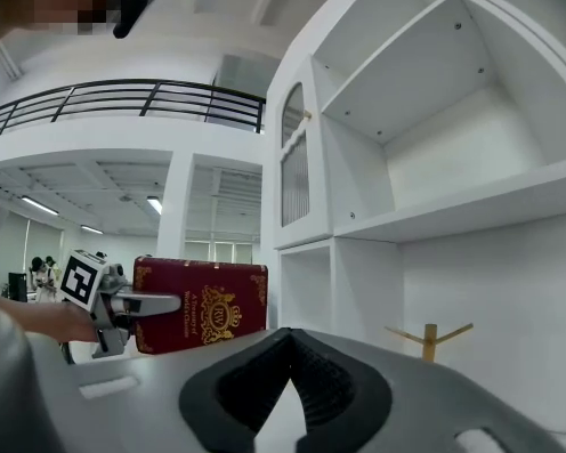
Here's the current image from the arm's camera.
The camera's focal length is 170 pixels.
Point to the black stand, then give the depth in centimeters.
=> Not found
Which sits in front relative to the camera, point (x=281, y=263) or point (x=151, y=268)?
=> Point (x=151, y=268)
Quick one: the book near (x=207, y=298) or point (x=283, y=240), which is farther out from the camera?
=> Point (x=283, y=240)
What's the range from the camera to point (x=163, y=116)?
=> 180.7 centimeters
